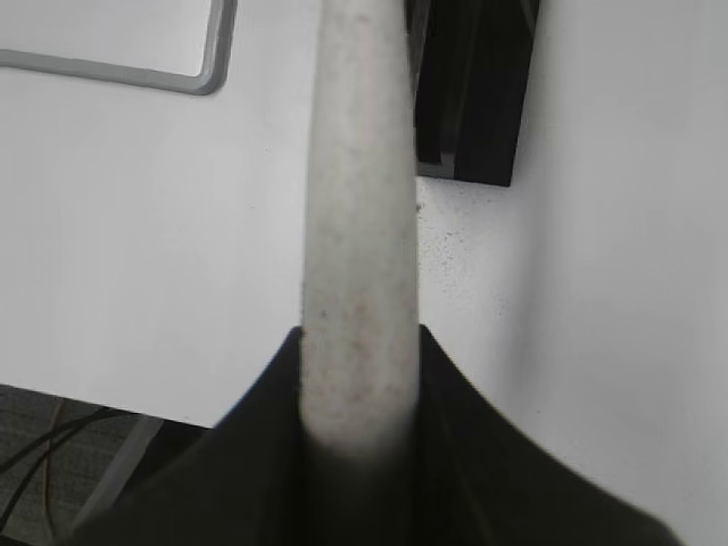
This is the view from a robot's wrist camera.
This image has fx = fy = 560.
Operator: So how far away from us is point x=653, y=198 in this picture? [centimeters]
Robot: 28.4 cm
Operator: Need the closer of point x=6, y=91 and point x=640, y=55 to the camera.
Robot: point x=640, y=55
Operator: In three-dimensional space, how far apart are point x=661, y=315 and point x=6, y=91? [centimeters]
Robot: 39.1 cm
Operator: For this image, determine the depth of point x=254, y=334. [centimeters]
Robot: 32.0 cm
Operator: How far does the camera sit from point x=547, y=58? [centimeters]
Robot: 28.9 cm
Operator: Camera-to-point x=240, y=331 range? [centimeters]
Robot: 32.2 cm
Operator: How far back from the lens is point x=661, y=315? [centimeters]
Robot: 28.6 cm
